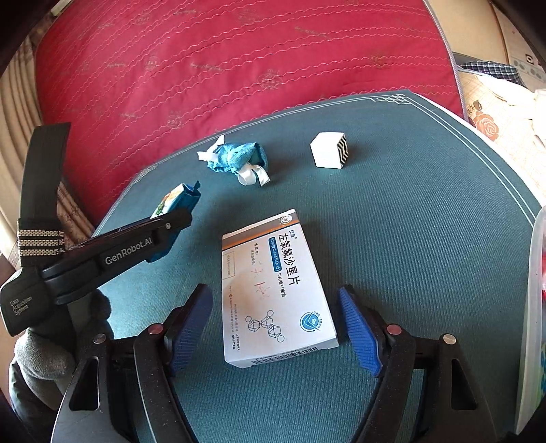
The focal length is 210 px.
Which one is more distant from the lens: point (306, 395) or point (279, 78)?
point (279, 78)
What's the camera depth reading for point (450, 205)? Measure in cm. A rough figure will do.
13
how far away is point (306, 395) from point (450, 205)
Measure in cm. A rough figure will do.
18
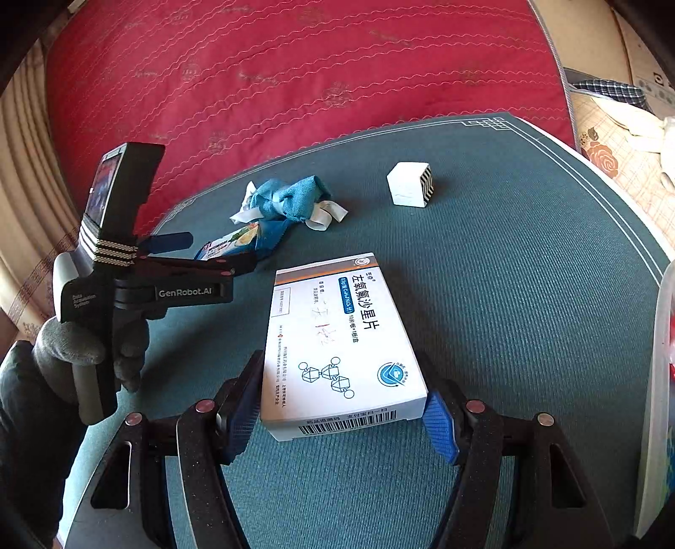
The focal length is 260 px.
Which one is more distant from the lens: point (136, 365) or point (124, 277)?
point (136, 365)
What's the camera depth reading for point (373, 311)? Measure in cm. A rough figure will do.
12
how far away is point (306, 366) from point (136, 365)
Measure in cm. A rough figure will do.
15
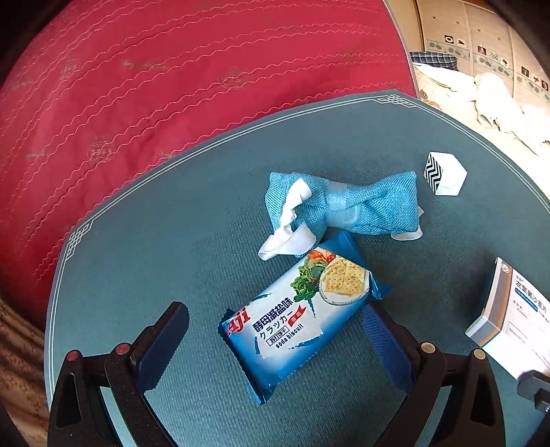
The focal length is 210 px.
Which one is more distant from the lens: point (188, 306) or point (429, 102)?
point (429, 102)
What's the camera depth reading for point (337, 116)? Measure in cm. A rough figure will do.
27
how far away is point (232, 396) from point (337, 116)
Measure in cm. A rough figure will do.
35
